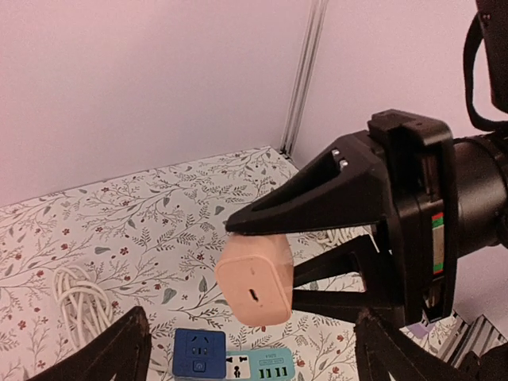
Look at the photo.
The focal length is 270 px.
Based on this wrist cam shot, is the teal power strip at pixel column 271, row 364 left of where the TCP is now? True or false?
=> false
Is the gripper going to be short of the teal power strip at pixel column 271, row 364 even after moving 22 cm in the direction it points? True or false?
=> false
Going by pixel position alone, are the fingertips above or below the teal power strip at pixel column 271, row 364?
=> Above.
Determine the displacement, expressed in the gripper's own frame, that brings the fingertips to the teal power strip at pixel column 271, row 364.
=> 2.5 cm right, then 25.7 cm down, then 11.7 cm forward.
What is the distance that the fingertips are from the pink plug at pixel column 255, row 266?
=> Roughly 2.5 cm.
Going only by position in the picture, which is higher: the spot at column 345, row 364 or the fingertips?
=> The fingertips.
